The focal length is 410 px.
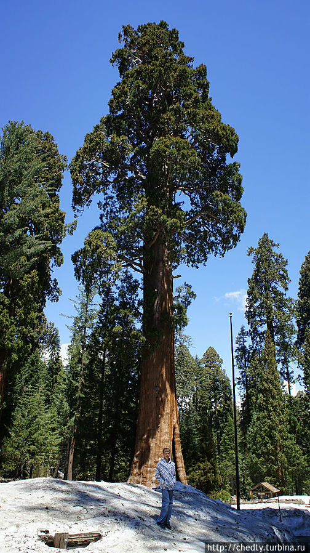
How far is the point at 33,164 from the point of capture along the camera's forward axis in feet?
56.1

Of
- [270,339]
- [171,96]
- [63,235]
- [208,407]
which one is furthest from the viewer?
[208,407]

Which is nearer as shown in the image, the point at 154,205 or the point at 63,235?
the point at 154,205

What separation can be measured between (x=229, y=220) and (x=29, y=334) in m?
11.7

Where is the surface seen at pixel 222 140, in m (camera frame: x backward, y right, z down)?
(-15.33, 2.54, -5.14)

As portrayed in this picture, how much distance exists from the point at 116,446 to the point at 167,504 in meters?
17.8

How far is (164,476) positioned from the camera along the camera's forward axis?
7348 mm

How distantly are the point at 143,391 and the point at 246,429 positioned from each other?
23.8 m

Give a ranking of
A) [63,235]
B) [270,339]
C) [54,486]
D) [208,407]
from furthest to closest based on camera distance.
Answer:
1. [208,407]
2. [270,339]
3. [63,235]
4. [54,486]

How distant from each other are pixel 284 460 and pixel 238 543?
1982 centimetres

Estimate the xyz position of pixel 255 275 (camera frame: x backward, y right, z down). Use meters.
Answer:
(-33.75, 8.36, -0.08)

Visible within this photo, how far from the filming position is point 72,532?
6.31 metres

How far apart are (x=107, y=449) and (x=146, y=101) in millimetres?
17828

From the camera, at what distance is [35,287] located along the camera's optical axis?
54.3ft

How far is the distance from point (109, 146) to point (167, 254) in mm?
4463

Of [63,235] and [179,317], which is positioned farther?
[63,235]

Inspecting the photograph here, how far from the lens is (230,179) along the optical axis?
15.6 meters

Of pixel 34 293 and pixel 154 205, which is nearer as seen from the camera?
pixel 154 205

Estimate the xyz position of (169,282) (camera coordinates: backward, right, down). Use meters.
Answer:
(-14.88, 0.53, 0.21)

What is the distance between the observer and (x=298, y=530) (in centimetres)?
1001

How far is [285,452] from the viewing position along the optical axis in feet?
84.3

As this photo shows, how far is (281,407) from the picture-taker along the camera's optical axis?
27.0 metres

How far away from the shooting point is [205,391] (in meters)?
37.8
